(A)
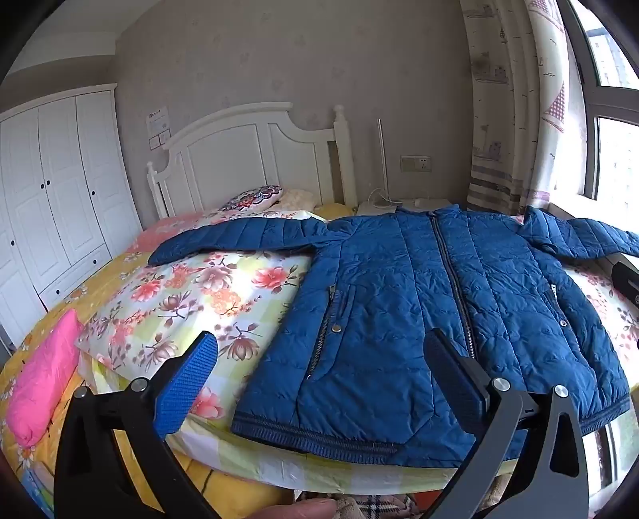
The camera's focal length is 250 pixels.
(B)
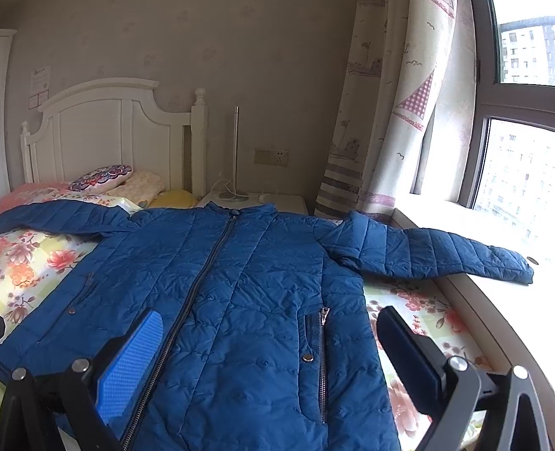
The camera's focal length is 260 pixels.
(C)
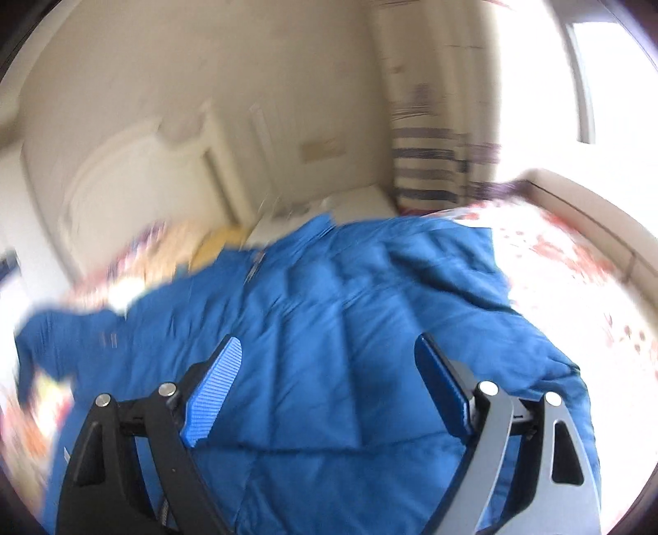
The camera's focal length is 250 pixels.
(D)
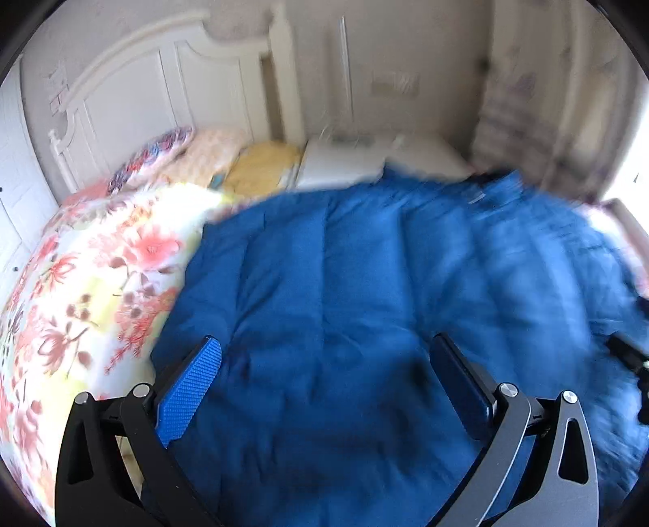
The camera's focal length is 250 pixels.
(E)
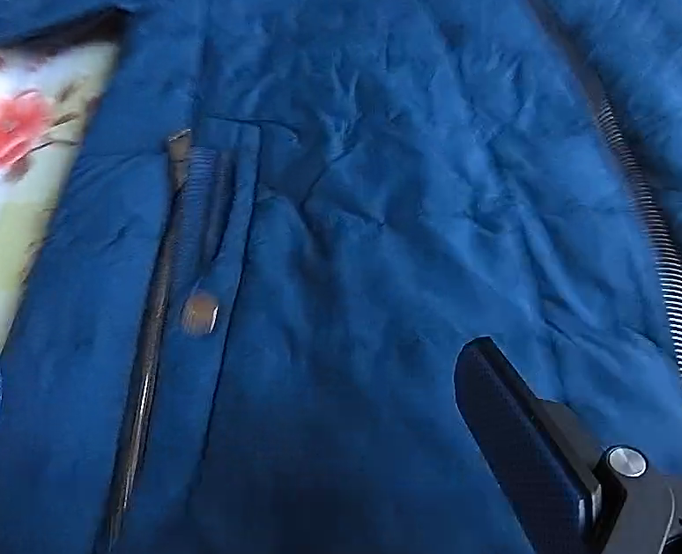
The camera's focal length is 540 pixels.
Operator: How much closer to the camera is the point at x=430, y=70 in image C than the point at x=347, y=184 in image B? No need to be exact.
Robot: 0.65 m
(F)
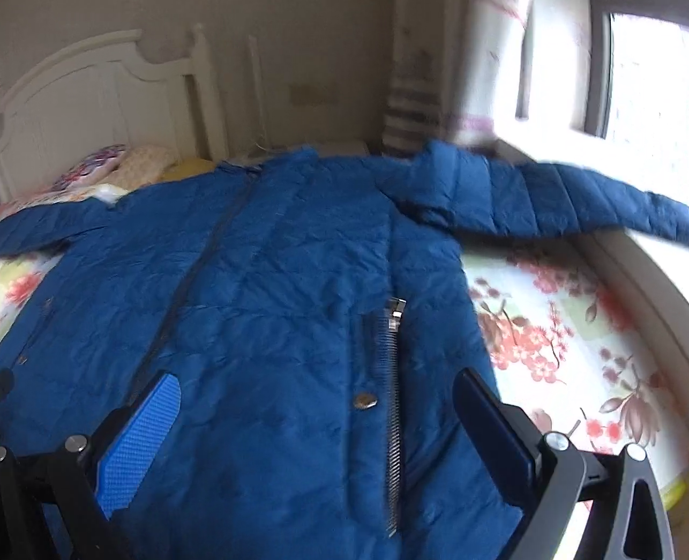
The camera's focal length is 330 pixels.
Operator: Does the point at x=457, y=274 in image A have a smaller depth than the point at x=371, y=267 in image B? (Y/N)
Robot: Y
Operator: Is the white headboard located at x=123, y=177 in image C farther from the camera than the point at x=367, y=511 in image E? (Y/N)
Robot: Y
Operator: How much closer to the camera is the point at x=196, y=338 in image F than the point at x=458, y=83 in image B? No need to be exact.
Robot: 0.54 m
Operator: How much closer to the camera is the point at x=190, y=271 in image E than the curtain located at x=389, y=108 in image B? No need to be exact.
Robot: 0.48 m
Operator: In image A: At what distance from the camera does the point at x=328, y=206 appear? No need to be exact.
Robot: 1.37 m
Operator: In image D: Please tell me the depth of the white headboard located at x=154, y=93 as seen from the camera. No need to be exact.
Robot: 0.66 m
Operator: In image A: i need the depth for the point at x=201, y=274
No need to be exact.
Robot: 0.46 m
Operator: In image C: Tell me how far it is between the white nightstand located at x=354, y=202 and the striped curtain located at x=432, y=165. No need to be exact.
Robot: 0.33 m
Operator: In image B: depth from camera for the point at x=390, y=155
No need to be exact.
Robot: 0.70 m
